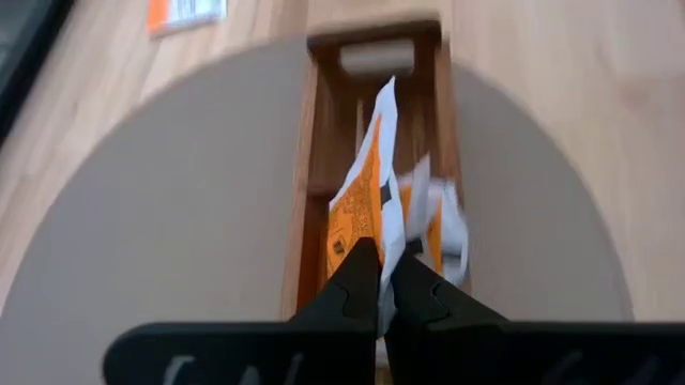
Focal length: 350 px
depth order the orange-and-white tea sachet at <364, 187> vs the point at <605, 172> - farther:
point at <605, 172>
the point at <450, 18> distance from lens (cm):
24.9
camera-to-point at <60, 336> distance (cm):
22.2
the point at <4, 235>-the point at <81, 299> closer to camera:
point at <81, 299>
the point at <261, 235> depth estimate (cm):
21.7
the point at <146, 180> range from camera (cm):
25.5
